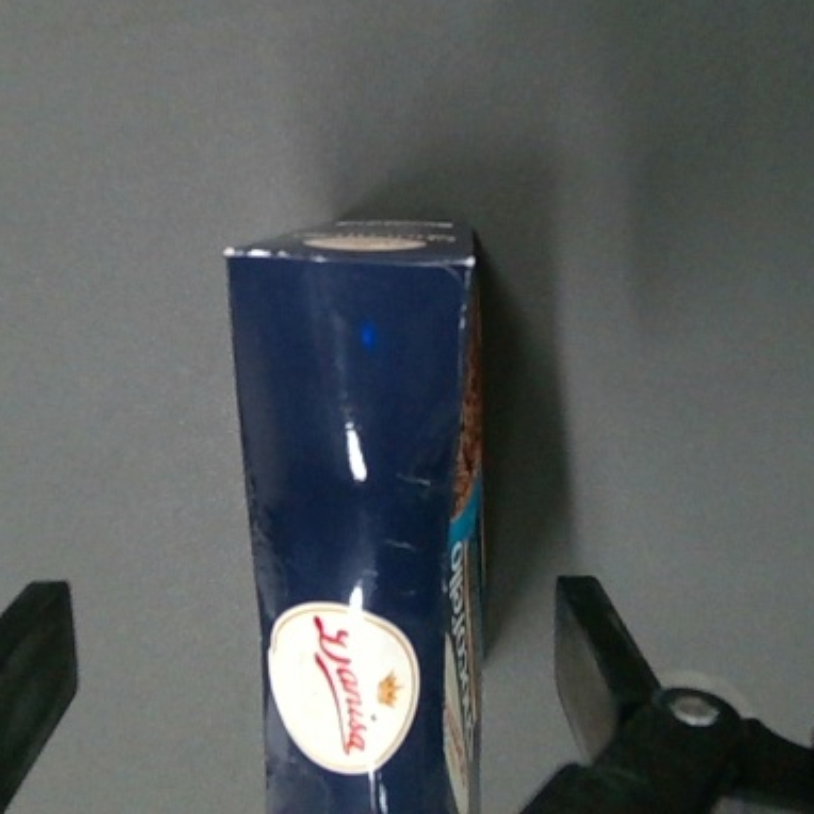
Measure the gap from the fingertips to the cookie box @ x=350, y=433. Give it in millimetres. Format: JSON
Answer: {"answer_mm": 42}
